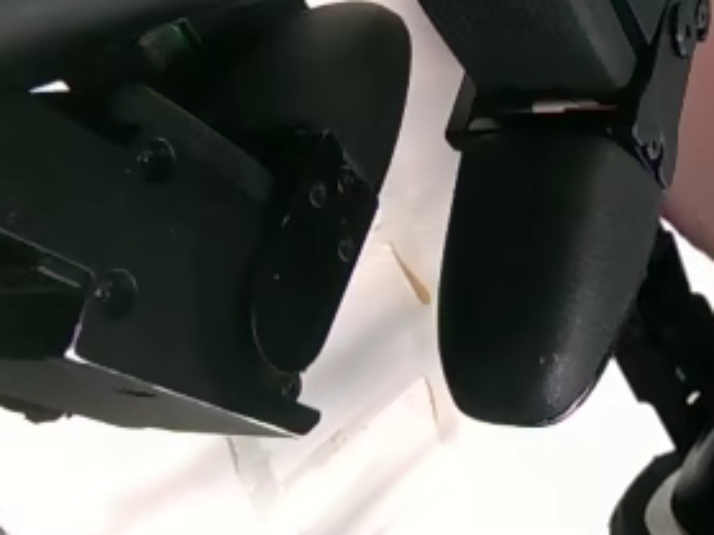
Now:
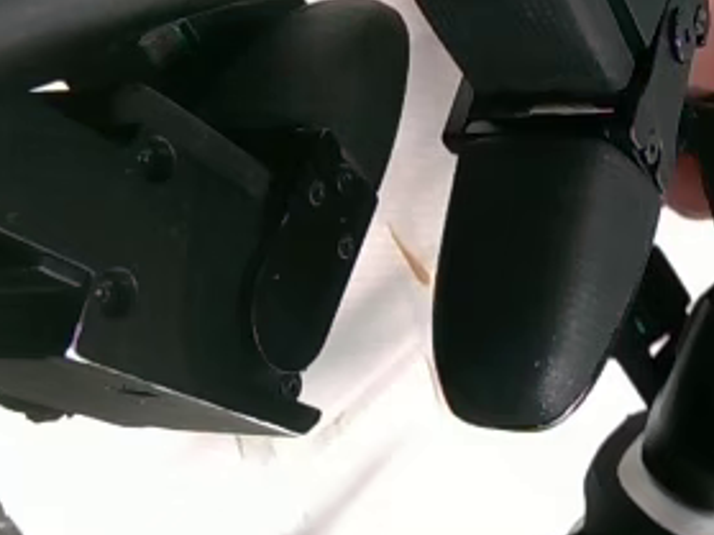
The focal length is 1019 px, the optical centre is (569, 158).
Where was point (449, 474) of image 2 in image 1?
[446, 495]
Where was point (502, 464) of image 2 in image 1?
[500, 486]
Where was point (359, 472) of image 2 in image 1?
[355, 490]
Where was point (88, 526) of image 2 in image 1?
out of view
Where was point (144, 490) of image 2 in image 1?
[139, 503]
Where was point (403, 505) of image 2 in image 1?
[399, 525]
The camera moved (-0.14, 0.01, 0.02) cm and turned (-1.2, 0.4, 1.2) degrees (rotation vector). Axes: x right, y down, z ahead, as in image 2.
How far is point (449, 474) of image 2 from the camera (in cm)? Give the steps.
Same point in image 1: (446, 495)
Lens distortion: small
Corrected for the turn = (446, 495) rotated by (1.2, -0.4, -1.2) degrees = (446, 474)
Shift in x = 446 - 449 = -3 px, too small to triangulate
Depth ~ 53.0 cm
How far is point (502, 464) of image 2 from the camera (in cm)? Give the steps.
Same point in image 1: (500, 486)
Lens distortion: small
Corrected for the turn = (500, 486) rotated by (1.2, -0.4, -1.2) degrees = (500, 464)
Shift in x = 500 - 502 = -2 px, too small to triangulate
Depth ~ 57.9 cm
